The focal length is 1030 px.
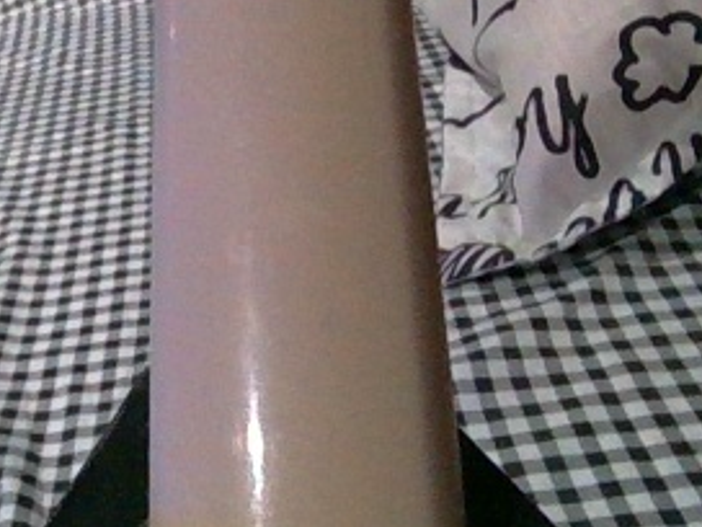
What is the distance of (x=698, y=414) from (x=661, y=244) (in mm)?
146

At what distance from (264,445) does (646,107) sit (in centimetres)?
65.4

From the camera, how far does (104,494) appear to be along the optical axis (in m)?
0.081

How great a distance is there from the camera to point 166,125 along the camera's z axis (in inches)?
3.44

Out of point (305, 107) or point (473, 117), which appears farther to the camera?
point (473, 117)

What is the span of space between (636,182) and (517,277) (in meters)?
0.098

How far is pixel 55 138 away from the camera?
0.970 m

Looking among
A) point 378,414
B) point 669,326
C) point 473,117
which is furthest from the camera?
point 473,117

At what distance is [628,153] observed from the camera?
695 millimetres

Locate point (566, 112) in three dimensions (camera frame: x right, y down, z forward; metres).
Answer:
(0.139, -0.100, 0.697)

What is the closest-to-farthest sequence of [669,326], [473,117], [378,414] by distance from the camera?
[378,414]
[669,326]
[473,117]

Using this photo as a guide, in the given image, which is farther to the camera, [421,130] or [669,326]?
[669,326]

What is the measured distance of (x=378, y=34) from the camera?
0.088m

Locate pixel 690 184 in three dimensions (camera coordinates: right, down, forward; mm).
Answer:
(226, -55, 736)

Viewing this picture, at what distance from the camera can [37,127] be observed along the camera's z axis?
3.270 feet

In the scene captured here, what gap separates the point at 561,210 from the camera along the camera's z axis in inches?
27.58

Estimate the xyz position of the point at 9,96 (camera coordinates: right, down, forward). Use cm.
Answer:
(-36.9, -17.9, 106.5)

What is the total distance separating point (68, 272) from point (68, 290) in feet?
0.078

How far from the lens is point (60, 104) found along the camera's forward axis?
1028 mm

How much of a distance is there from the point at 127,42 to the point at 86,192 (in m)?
0.321

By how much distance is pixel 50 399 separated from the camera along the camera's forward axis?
2.192 ft

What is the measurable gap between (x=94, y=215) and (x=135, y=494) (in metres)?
0.792

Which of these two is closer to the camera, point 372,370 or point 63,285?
point 372,370
